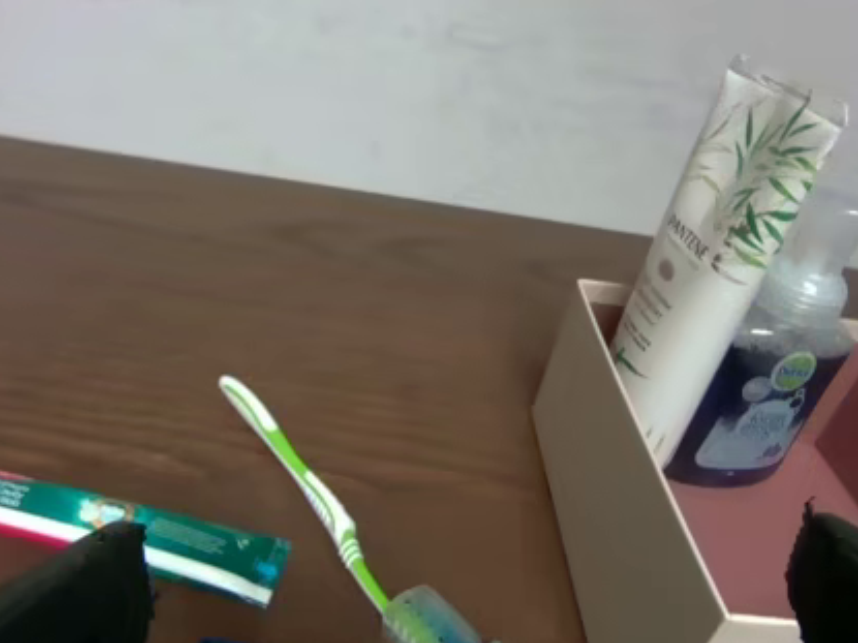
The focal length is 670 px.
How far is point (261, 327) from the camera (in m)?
0.41
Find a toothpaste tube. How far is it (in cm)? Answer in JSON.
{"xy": [211, 555], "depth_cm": 25.9}
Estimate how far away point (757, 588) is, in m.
0.32
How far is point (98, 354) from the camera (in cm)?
35.7
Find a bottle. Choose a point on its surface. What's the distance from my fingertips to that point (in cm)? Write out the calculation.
Where the fingertips would meet: at (450, 553), depth ≈ 9.5 cm
Bottle: at (772, 129), depth ≈ 25.2 cm
Ahead = object depth - fingertip depth = 25.2 - 9.5 = 15.7 cm
Right of the fingertips ≈ 12.0 cm
Down from the fingertips ≈ -10.4 cm
Distance = sqrt(ahead^2 + right^2 + down^2) = sqrt(15.7^2 + 12.0^2 + (-10.4)^2) = 22.3 cm
